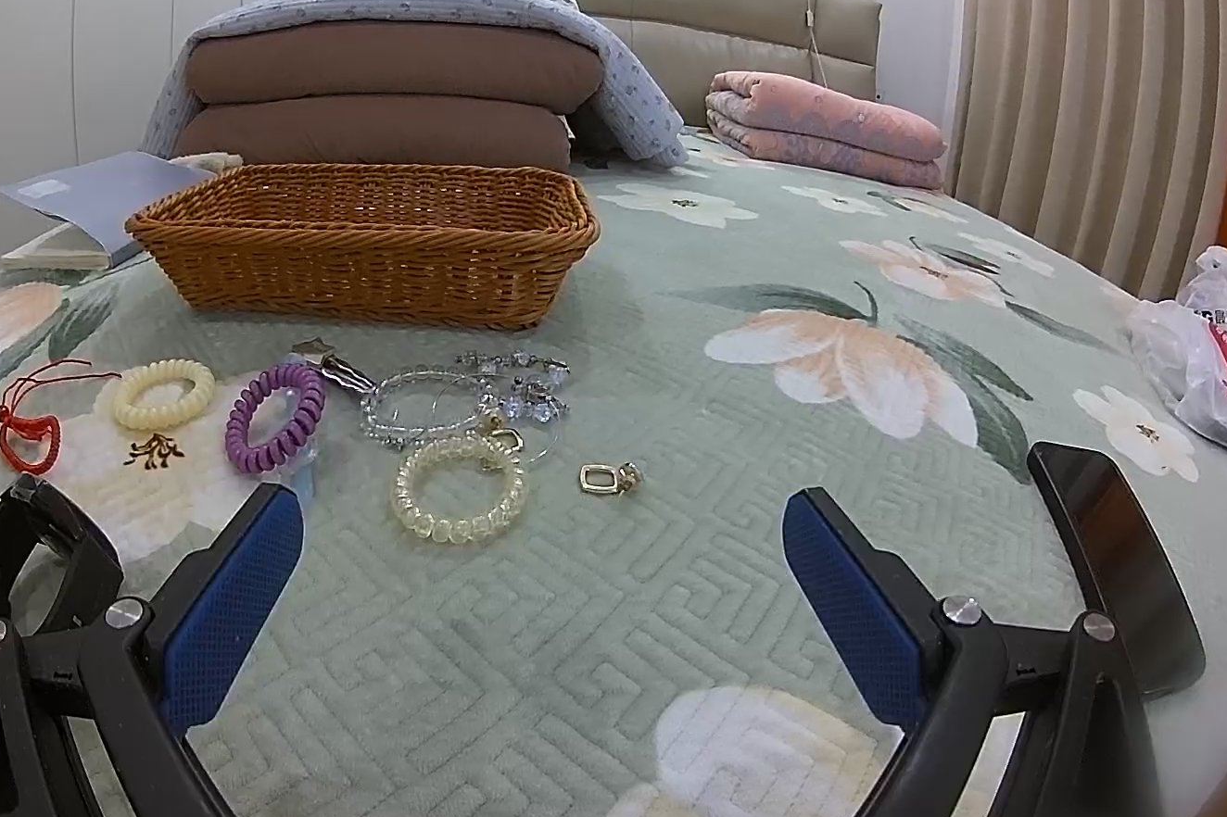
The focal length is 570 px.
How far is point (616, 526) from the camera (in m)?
0.190
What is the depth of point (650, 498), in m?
0.204
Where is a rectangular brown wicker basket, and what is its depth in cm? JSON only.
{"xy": [468, 246], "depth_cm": 27.3}
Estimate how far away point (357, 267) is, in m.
0.291
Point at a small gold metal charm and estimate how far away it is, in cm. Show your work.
Location: (597, 480)
Edge pixels: (579, 480), (642, 477)
Size in the image = sqrt((642 - 579)^2 + (480 - 477)^2) = 63 px
Real size: about 2.4 cm
Distance = focal length * real size / size in the image = 570 * 2.4 / 63 = 21.7 cm
